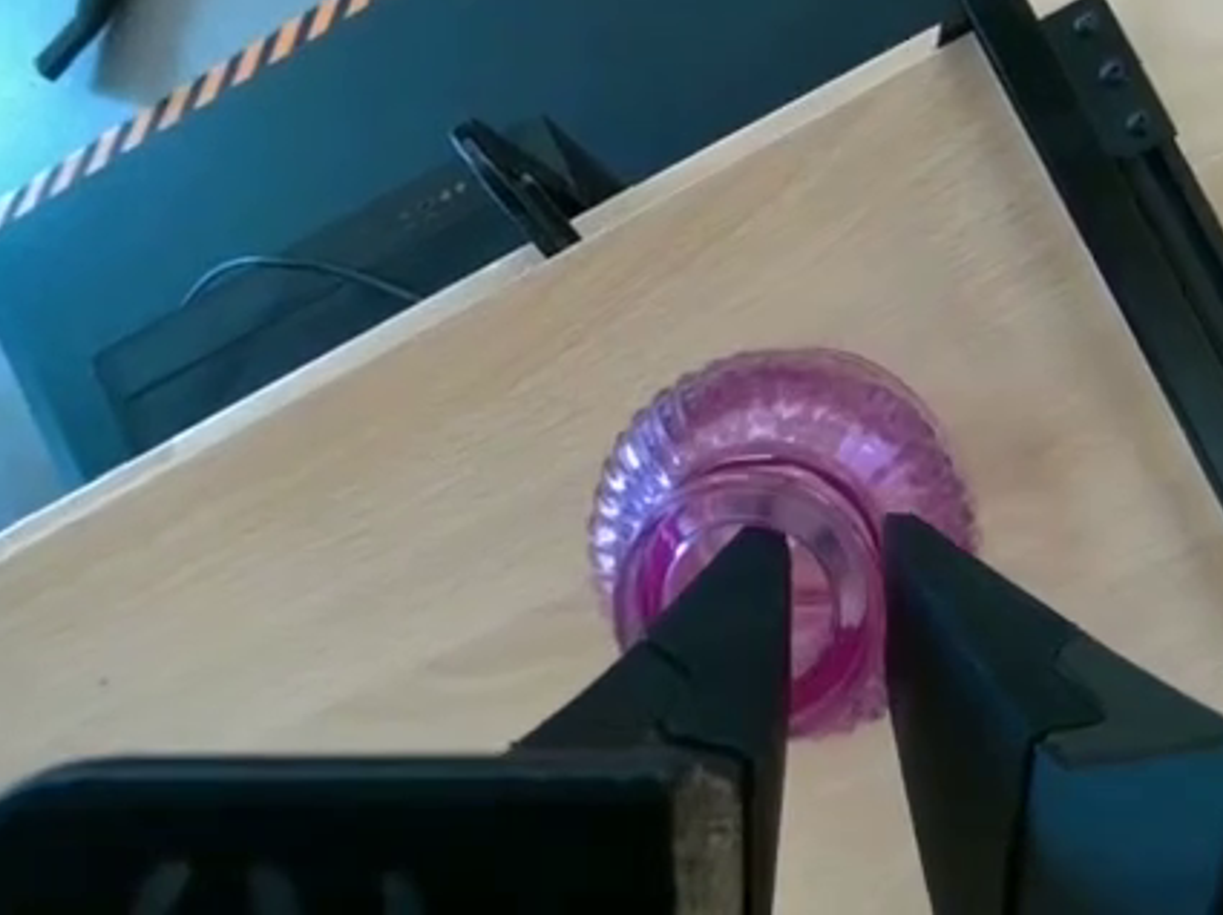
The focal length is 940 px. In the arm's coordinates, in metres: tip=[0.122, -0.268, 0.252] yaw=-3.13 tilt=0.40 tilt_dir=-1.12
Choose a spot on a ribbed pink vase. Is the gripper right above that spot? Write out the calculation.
Ribbed pink vase: at (787, 441)
Spot straight below the gripper: (877, 477)
Error right in the image: about -0.008 m
Error up in the image: about 0.013 m
Image right, in the arm's axes = (cos(yaw), sin(yaw)) = (cos(-3.13), sin(-3.13)) = (-1.000, -0.012)
Image up, in the arm's axes = (-sin(yaw), cos(yaw)) = (0.012, -1.000)
Move = error right * image right + error up * image up = -0.008 * (-1.000, -0.012) + 0.013 * (0.012, -1.000) = (0.008, -0.013) m
New position = tip + move = (0.122, -0.268) + (0.008, -0.013) = (0.130, -0.281) m
Distance to move = sqrt(0.008^2 + (-0.013)^2) = 0.015 m
Lined up (within 0.02 m)? 0.015 < 0.02, so yes
